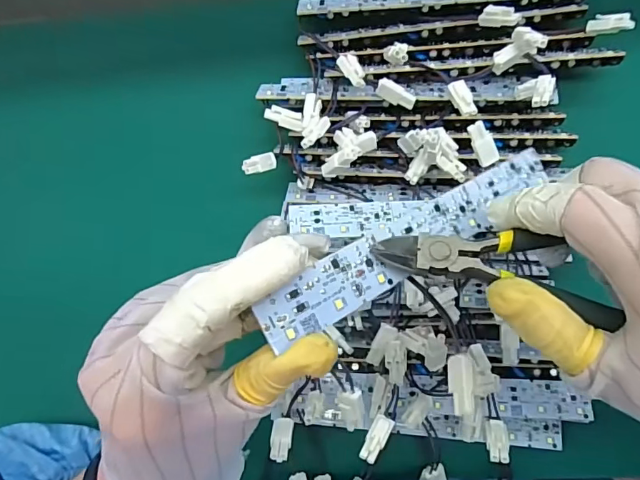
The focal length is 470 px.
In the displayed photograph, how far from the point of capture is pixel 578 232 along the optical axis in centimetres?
16.5

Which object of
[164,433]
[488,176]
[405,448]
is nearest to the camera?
[164,433]

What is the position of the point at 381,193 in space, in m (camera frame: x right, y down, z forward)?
(0.043, -0.033, 0.334)

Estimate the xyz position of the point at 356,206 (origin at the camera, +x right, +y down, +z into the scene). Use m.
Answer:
(0.023, -0.021, 0.297)

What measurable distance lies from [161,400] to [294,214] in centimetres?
15.9

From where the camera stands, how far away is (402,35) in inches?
13.24

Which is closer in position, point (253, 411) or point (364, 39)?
point (253, 411)

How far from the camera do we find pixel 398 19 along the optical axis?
33.9 cm

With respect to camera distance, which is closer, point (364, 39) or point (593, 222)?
point (593, 222)

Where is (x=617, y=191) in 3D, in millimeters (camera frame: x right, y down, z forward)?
(105, -17, 169)

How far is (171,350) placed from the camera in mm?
149

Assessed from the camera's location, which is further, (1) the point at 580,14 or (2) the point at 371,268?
(1) the point at 580,14

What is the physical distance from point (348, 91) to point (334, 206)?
0.086 meters

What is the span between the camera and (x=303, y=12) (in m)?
0.336

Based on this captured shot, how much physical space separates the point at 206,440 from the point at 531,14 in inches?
13.02

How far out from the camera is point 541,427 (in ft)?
1.024

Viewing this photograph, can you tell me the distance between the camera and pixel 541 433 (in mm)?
311

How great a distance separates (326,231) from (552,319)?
147 mm

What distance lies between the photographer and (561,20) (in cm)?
32.6

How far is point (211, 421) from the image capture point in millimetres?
168

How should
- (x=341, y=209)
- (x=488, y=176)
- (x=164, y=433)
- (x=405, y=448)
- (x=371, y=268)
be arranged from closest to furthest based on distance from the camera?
(x=164, y=433)
(x=371, y=268)
(x=488, y=176)
(x=341, y=209)
(x=405, y=448)

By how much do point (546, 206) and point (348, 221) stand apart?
13.4 centimetres

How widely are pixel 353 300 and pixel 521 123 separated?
21.6cm
